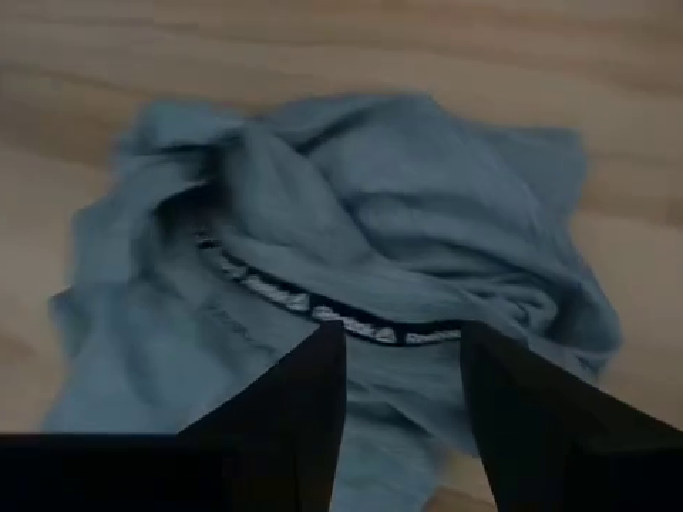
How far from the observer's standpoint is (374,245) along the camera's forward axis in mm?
196

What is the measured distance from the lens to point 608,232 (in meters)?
0.194

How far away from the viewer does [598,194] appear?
0.197 metres

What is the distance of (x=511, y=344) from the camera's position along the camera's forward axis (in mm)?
90

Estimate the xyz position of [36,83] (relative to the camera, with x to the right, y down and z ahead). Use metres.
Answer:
(-0.196, -0.111, 0.303)

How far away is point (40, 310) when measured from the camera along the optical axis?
27.7 centimetres

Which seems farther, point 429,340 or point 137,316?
point 137,316

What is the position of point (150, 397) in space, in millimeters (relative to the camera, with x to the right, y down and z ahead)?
(-93, 69, 227)

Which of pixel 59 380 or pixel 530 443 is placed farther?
pixel 59 380

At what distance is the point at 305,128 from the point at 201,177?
51mm

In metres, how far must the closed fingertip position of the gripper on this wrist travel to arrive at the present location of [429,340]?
0.082

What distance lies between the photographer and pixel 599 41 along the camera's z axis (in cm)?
20.6

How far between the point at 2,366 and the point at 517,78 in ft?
1.073

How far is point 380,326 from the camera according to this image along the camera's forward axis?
19.0 cm

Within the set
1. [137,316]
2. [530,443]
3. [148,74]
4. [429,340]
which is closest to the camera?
[530,443]

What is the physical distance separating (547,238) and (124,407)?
0.696 ft

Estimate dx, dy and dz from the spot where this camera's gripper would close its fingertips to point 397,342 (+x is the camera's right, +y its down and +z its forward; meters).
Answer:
(0.008, 0.016, 0.081)

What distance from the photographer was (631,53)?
20.1cm

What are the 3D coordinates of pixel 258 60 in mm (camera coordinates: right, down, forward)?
(-46, -108, 257)

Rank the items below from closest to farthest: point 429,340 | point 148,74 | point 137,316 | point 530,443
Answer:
point 530,443, point 429,340, point 137,316, point 148,74

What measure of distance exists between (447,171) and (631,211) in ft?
0.272

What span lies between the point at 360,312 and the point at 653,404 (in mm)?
125

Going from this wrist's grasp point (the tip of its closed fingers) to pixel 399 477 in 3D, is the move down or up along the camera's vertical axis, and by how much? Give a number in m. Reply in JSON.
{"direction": "down", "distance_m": 0.076}

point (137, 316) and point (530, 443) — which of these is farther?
point (137, 316)

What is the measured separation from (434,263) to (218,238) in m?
0.098

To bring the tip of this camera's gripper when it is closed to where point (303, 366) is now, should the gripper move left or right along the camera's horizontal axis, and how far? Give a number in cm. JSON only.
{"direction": "left", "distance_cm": 2.2}

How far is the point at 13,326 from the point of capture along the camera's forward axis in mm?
281
